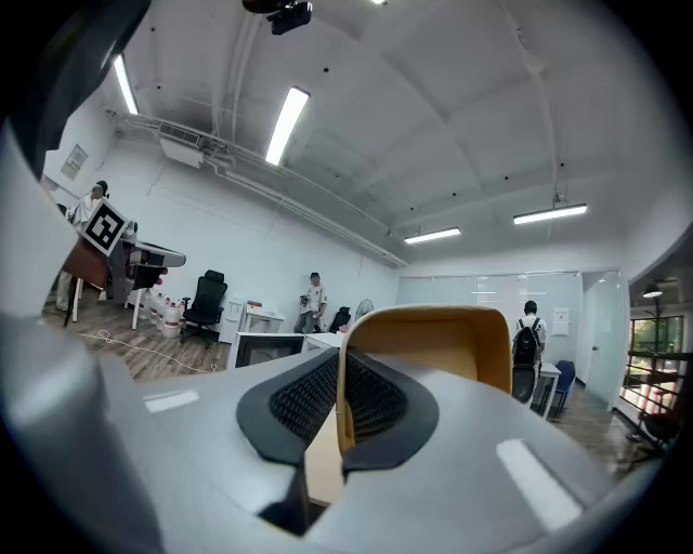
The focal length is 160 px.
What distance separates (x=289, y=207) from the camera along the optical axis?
10.115ft

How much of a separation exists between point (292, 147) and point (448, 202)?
354.1cm

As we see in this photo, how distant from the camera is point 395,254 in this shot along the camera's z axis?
499.2 centimetres

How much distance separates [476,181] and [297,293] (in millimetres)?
4350

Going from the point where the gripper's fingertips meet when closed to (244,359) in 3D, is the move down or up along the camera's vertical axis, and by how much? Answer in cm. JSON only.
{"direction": "down", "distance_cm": 30.5}

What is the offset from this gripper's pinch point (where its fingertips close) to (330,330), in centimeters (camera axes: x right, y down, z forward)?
(-34.7, 137.7, 369.0)

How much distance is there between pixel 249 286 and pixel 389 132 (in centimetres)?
374.6

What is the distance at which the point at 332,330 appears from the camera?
376.3cm

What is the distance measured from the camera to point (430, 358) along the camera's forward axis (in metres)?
0.128

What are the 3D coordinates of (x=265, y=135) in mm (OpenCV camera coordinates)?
(-1463, -2490, 2327)

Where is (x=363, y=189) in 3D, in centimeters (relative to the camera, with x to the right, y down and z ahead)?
(40.9, -187.9, 355.2)

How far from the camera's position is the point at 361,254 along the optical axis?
4.588 meters

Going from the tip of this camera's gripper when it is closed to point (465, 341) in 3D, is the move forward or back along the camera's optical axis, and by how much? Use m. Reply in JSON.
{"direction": "forward", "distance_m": 0.026}

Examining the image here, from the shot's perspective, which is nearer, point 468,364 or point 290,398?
point 290,398

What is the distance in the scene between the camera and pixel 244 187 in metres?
2.952

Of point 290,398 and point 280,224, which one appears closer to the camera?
point 290,398

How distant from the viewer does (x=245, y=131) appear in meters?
2.210

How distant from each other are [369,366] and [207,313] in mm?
3312

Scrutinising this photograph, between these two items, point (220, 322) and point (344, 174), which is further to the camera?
point (344, 174)

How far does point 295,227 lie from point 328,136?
199.1 centimetres

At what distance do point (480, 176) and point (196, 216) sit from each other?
17.969ft

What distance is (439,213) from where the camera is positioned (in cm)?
352.4

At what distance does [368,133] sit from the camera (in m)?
2.286

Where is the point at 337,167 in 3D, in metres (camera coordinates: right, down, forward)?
(-0.178, -2.243, 3.190)

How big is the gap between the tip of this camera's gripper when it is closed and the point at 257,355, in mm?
695

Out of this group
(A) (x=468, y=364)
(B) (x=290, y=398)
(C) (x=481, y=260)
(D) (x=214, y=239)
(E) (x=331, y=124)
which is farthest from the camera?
(C) (x=481, y=260)

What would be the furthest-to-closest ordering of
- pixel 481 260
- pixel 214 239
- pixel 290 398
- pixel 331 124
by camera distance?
1. pixel 481 260
2. pixel 214 239
3. pixel 331 124
4. pixel 290 398
